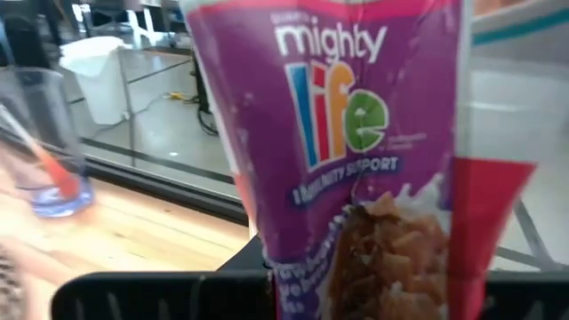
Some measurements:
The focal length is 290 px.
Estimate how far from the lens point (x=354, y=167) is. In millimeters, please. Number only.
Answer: 59
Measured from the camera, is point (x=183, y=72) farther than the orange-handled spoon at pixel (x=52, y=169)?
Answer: Yes.
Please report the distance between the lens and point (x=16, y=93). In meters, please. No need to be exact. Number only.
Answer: 0.30
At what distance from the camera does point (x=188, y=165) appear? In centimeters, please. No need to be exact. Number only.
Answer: 187
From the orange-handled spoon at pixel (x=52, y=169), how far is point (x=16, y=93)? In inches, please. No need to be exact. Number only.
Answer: 3
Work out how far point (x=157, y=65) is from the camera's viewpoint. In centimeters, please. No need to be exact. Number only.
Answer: 367
